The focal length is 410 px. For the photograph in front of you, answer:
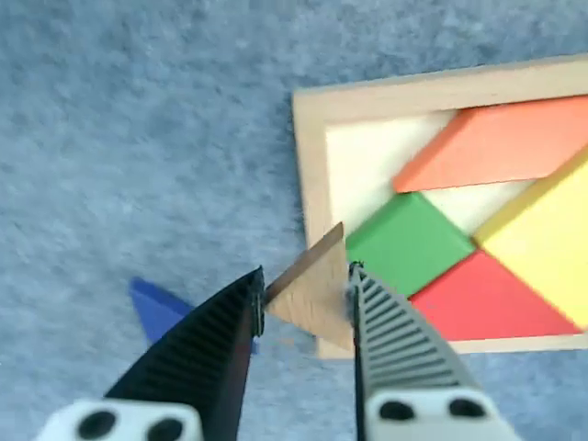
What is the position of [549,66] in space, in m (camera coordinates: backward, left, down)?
(-0.116, -0.071, -0.043)

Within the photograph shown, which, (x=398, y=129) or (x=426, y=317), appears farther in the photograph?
(x=426, y=317)

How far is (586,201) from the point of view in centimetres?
13.5

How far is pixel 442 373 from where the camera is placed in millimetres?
83

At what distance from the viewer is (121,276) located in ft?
0.58

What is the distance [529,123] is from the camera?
12.5 centimetres

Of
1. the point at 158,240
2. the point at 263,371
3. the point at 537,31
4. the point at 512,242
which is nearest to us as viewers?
the point at 537,31

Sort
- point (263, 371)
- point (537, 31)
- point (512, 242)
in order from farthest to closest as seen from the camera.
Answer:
point (263, 371), point (512, 242), point (537, 31)

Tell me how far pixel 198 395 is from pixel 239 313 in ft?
0.09

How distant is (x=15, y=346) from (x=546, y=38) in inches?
10.06

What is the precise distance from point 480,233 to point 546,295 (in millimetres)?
37

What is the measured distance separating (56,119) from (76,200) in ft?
0.10

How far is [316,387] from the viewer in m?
0.21

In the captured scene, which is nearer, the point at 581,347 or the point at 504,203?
the point at 504,203

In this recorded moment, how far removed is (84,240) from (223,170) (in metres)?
0.07

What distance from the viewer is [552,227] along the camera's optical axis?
0.14m

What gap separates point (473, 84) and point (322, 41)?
0.150 ft

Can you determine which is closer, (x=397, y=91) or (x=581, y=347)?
(x=397, y=91)

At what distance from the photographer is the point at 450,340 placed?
17.5 centimetres

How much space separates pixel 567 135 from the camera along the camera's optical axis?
127mm

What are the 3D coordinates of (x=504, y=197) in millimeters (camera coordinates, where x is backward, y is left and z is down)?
(-144, -73, -8)

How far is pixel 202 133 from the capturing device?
0.14 m

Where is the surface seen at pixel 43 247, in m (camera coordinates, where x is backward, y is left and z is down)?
(-0.171, 0.103, 0.011)
